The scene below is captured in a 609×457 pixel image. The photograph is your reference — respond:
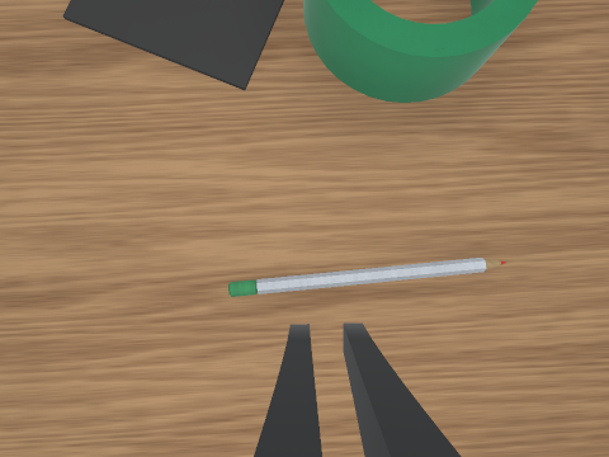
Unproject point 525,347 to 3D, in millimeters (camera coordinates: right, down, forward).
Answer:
(109, 59, 218)

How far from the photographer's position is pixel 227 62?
22.6 cm

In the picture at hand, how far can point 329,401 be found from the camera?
212mm

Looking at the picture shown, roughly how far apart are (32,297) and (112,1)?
0.155 metres

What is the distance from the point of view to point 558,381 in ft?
0.712

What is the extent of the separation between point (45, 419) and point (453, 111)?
9.92 inches

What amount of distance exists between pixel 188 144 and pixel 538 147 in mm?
181

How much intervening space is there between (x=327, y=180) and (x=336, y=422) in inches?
4.64

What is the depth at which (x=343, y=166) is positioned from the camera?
0.225m

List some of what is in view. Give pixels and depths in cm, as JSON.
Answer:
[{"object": "pencil", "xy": [360, 276], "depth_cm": 21.3}]

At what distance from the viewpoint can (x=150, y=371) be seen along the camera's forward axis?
0.211 m

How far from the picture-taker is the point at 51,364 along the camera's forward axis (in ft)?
0.688

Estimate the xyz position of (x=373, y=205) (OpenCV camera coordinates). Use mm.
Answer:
(35, -12, 224)

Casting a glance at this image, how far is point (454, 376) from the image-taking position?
21.6 centimetres

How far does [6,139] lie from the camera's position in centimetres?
22.1
